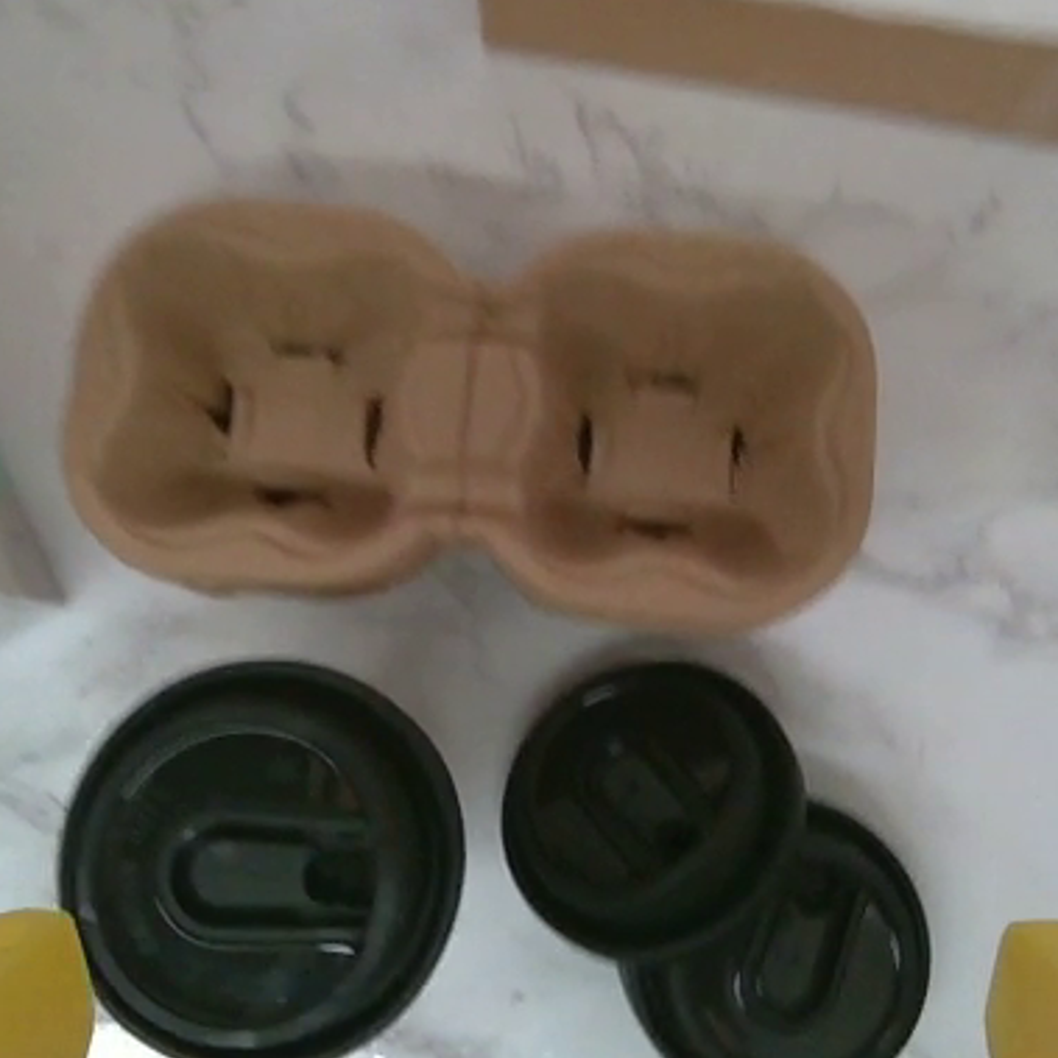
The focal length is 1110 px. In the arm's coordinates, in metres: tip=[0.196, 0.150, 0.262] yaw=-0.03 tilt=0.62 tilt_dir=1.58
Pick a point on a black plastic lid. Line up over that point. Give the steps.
Black plastic lid: at (785, 1014)
Spot straight below the gripper: (558, 803)
Gap right in the picture ≈ 0.062 m
Gap up in the picture ≈ -0.057 m
Picture right, in the arm's axes = (cos(yaw), sin(yaw)) = (cos(-0.03), sin(-0.03)) = (1.000, -0.030)
Picture up, in the arm's axes = (-sin(yaw), cos(yaw)) = (0.030, 1.000)
Move = gap right × picture right + gap up × picture up = 0.062 × (1.000, -0.030) + (-0.057) × (0.030, 1.000) = (0.060, -0.059) m
New position = tip + move = (0.196, 0.150) + (0.060, -0.059) = (0.256, 0.091) m
Distance to move = √(0.060² + (-0.059)²) = 0.084 m
Lined up to begin with (within 0.02 m)? 0.084 ≥ 0.02, so no
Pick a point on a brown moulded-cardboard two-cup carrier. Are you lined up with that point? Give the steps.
Brown moulded-cardboard two-cup carrier: at (305, 406)
Spot straight below the gripper: (558, 803)
Gap right in the picture ≈ -0.077 m
Gap up in the picture ≈ 0.116 m
Picture right, in the arm's axes = (cos(yaw), sin(yaw)) = (cos(-0.03), sin(-0.03)) = (1.000, -0.030)
Picture up, in the arm's axes = (-sin(yaw), cos(yaw)) = (0.030, 1.000)
Move = gap right × picture right + gap up × picture up = -0.077 × (1.000, -0.030) + 0.116 × (0.030, 1.000) = (-0.074, 0.118) m
New position = tip + move = (0.196, 0.150) + (-0.074, 0.118) = (0.122, 0.268) m
Distance to move = √((-0.074)² + 0.118²) = 0.139 m
Lined up (within 0.02 m)? 0.139 ≥ 0.02, so no
